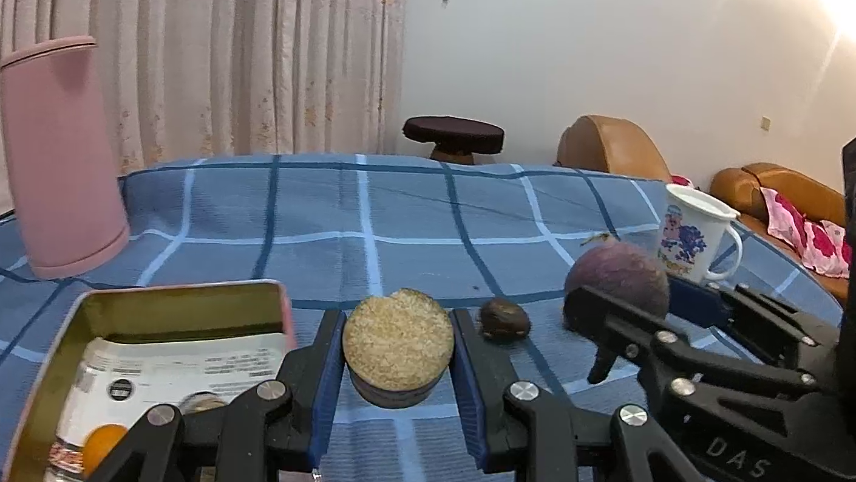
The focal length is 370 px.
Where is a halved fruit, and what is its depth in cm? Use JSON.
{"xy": [399, 346], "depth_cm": 10.2}
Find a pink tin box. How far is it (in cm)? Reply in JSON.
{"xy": [86, 321], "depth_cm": 17.9}
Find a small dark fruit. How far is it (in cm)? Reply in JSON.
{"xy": [505, 320], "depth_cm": 24.3}
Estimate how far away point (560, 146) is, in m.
2.020
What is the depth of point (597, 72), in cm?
208.0
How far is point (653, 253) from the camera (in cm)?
37.3
